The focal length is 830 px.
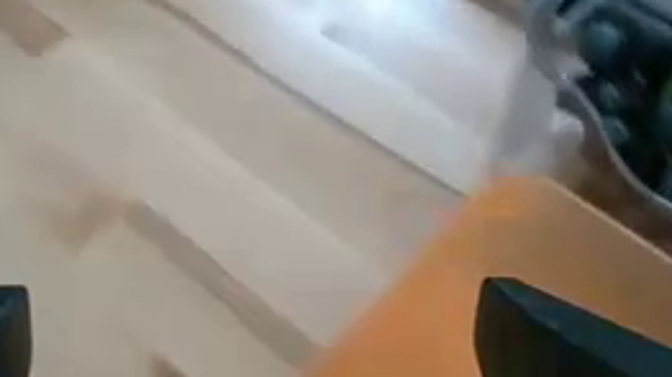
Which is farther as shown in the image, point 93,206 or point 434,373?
point 93,206

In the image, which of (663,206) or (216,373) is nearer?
(663,206)

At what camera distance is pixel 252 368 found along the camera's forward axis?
1.005 ft

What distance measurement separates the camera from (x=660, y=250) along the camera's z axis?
29.0 cm

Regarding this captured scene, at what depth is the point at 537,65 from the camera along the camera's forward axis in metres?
0.279

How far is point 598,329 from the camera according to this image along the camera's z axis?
9.7 cm

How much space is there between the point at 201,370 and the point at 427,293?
0.280 feet

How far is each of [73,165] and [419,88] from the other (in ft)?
0.542

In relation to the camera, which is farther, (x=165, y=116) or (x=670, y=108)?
(x=165, y=116)

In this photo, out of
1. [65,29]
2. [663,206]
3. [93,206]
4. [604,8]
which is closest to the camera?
[663,206]

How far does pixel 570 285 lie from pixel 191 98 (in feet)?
0.588

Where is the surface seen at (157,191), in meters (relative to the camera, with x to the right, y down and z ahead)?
(-0.076, 0.001, 0.346)

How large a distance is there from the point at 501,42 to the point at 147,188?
0.638 feet

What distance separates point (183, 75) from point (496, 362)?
300mm

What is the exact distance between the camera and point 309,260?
0.338 meters

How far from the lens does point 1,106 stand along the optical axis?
36.1 cm

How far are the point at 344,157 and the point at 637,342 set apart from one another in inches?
11.06

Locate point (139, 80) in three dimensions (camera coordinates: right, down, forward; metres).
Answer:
(-0.092, -0.051, 0.382)

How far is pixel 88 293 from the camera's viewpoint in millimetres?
313

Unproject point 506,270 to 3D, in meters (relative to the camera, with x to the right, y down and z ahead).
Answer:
(0.063, 0.031, 0.333)

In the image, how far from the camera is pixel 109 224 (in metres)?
0.333

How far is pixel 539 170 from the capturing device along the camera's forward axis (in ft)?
0.989

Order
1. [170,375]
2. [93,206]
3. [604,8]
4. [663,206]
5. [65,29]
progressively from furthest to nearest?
[65,29] > [604,8] > [93,206] > [170,375] > [663,206]
